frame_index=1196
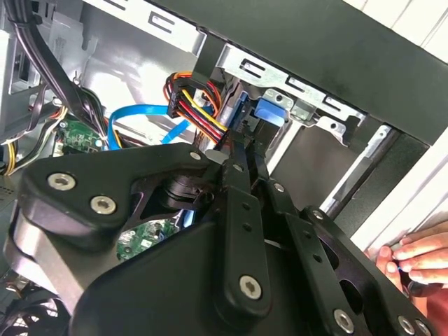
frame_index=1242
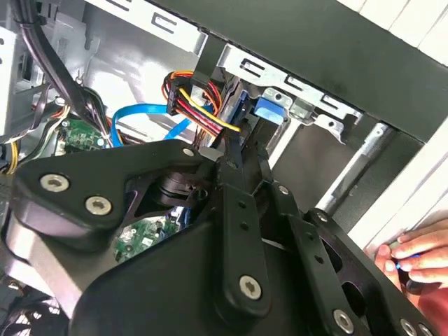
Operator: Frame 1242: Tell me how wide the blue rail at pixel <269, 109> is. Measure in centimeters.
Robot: 1.0 cm
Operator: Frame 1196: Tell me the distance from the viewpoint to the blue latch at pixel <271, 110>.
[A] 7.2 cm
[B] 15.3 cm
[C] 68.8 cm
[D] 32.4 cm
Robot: [B] 15.3 cm
